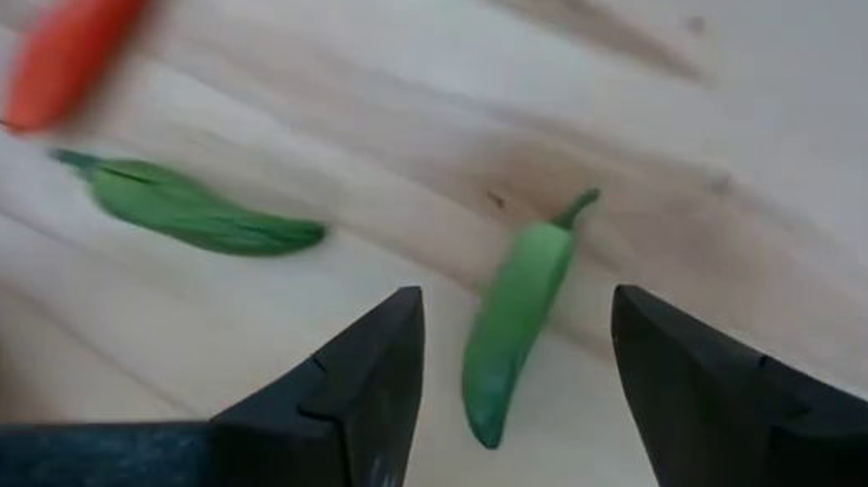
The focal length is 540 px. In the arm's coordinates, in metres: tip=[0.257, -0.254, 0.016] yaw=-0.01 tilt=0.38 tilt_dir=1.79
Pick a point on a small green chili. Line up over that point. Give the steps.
Small green chili: pixel (514, 326)
Where the gripper would land: (519, 299)
Error right in the image: about -0.001 m
Error up in the image: about -0.006 m
Image right, in the arm's axes = (cos(yaw), sin(yaw)) = (cos(-0.01), sin(-0.01)) = (1.000, -0.010)
Image up, in the arm's axes = (-sin(yaw), cos(yaw)) = (0.010, 1.000)
Move = error right * image right + error up * image up = -0.001 * (1.000, -0.010) + (-0.006) * (0.010, 1.000) = (-0.001, -0.006) m
Target = tip + move = (0.257, -0.254) + (-0.001, -0.006) = (0.256, -0.260) m
Length of the move = sqrt((-0.001)^2 + (-0.006)^2) = 0.006 m
Lined up before moving (within 0.02 m)? 0.006 < 0.02, so yes
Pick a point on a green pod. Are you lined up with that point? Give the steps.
Green pod: pixel (194, 209)
Where the gripper would land: (519, 299)
Error right in the image: about -0.076 m
Error up in the image: about 0.021 m
Image right, in the arm's axes = (cos(yaw), sin(yaw)) = (cos(-0.01), sin(-0.01)) = (1.000, -0.010)
Image up, in the arm's axes = (-sin(yaw), cos(yaw)) = (0.010, 1.000)
Move = error right * image right + error up * image up = -0.076 * (1.000, -0.010) + 0.021 * (0.010, 1.000) = (-0.076, 0.022) m
Target = tip + move = (0.257, -0.254) + (-0.076, 0.022) = (0.181, -0.232) m
Length of the move = sqrt((-0.076)^2 + 0.022^2) = 0.079 m
Lined up (within 0.02 m)? 0.079 >= 0.02, so no
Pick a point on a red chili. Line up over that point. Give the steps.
Red chili: pixel (85, 25)
Where the gripper would land: (519, 299)
Error right in the image: about -0.100 m
Error up in the image: about 0.063 m
Image right, in the arm's axes = (cos(yaw), sin(yaw)) = (cos(-0.01), sin(-0.01)) = (1.000, -0.010)
Image up, in the arm's axes = (-sin(yaw), cos(yaw)) = (0.010, 1.000)
Move = error right * image right + error up * image up = -0.100 * (1.000, -0.010) + 0.063 * (0.010, 1.000) = (-0.099, 0.064) m
Target = tip + move = (0.257, -0.254) + (-0.099, 0.064) = (0.158, -0.190) m
Length of the move = sqrt((-0.099)^2 + 0.064^2) = 0.118 m
Lined up before moving (within 0.02 m)? 0.118 >= 0.02, so no
